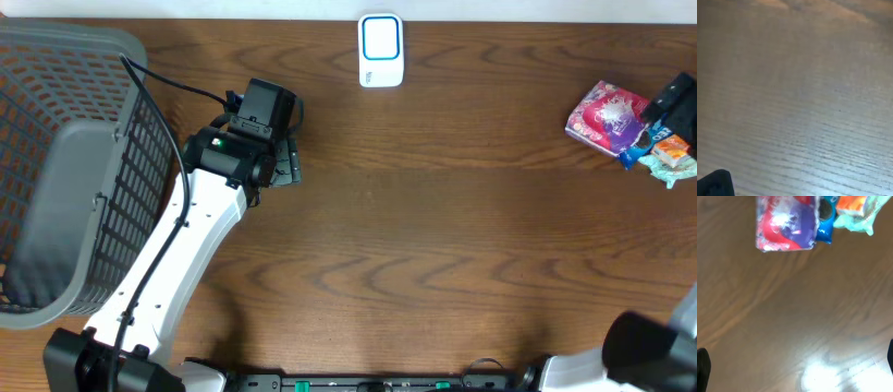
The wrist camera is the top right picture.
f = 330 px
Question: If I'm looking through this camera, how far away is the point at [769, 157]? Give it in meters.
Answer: approx. 0.301 m

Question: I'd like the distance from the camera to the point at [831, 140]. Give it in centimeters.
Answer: approx. 28.2 cm

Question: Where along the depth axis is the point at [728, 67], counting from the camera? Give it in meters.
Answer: approx. 0.307 m

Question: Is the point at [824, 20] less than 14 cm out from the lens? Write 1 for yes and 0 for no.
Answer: 0

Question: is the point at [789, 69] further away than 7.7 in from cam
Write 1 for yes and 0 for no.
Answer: 1

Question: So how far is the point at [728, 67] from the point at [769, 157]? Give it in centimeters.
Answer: approx. 8.7 cm

